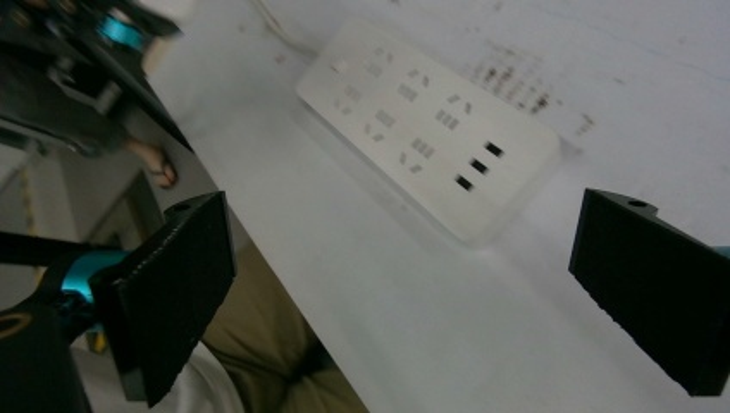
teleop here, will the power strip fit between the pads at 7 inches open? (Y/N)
Y
